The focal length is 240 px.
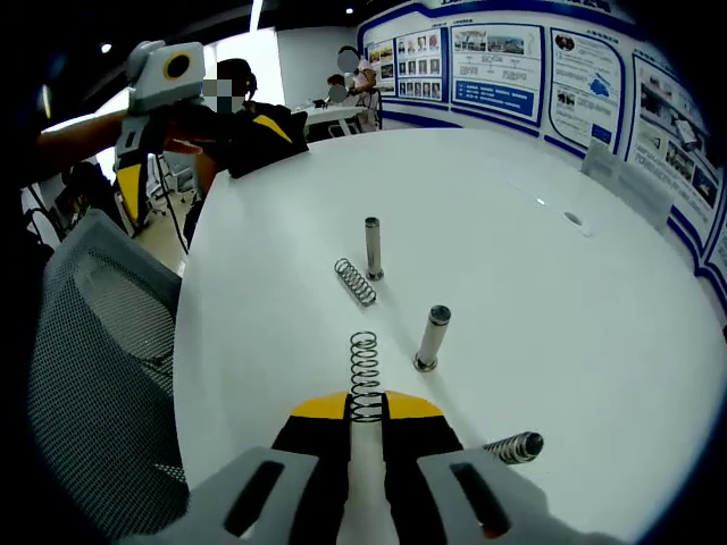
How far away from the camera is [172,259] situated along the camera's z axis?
1.633 meters

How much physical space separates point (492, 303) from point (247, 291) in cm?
23.4

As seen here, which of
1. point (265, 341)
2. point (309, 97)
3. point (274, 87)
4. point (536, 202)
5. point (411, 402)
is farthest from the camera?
point (309, 97)

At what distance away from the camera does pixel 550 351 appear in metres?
0.152

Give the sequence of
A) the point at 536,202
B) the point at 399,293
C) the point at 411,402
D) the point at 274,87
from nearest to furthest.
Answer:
the point at 411,402 < the point at 399,293 < the point at 536,202 < the point at 274,87

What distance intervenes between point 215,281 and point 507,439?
297 millimetres

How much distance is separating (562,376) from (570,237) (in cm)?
24.3

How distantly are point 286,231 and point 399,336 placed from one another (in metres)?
0.201

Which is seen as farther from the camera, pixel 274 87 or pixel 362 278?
pixel 274 87

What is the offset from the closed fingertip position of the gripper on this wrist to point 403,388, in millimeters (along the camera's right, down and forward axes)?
(20, 10, 22)

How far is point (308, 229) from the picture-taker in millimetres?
288

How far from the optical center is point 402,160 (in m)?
0.470

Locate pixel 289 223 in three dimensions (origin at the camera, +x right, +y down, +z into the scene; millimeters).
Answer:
(-107, -78, 306)

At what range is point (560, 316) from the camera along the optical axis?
0.571ft

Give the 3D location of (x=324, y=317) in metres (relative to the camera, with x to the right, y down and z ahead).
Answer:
(-0.036, 0.030, 0.194)

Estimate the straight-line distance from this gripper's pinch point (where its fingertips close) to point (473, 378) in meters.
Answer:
0.074

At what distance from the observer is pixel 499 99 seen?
1557 millimetres

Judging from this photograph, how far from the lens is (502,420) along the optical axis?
4.82 inches

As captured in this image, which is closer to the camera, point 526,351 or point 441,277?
point 526,351

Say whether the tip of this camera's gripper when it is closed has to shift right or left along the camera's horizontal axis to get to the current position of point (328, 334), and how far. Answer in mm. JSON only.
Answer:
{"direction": "left", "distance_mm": 35}

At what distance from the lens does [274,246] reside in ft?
0.883

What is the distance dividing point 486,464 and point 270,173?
23.25 inches

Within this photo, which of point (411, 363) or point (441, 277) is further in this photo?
point (441, 277)

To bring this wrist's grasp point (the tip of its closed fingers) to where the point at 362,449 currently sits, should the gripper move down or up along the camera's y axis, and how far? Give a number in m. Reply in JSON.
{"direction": "down", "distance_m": 0.041}

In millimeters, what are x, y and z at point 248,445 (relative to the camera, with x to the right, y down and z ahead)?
(-81, 111, 118)

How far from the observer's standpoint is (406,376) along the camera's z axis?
0.506ft
